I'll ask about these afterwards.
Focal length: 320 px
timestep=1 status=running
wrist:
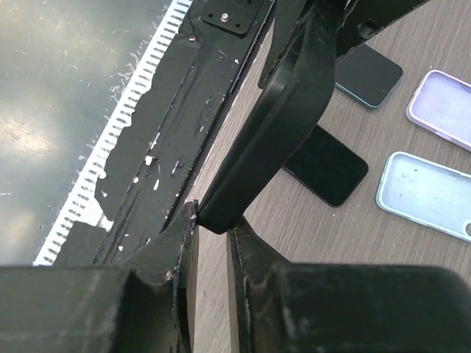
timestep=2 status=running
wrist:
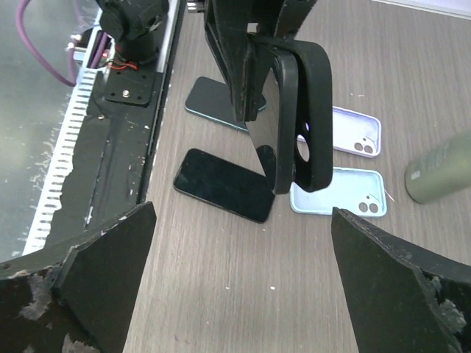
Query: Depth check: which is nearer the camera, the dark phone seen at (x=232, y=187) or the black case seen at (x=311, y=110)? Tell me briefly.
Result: That would be the black case.
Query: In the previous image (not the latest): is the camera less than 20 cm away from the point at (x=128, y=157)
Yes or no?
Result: No
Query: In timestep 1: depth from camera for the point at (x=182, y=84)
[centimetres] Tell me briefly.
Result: That's 42.1 cm.
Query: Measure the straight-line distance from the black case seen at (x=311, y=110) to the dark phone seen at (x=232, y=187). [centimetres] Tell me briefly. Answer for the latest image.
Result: 33.2 cm
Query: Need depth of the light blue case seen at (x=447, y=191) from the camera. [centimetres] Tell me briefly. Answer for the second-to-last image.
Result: About 39.6 cm.
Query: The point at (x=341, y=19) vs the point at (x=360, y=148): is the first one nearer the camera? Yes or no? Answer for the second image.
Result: No
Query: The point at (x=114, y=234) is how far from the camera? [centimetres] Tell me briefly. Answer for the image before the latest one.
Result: Estimated at 38.6 cm.
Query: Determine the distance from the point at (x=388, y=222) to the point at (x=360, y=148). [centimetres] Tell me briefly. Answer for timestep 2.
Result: It comes to 12.7 cm.
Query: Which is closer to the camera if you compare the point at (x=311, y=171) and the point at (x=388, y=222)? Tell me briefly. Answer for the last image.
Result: It looks like the point at (x=311, y=171) is nearer.
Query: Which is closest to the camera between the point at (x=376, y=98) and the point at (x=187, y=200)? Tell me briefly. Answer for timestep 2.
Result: The point at (x=187, y=200) is closer.
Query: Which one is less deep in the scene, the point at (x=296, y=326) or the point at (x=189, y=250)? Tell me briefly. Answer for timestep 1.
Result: I'd say the point at (x=296, y=326).
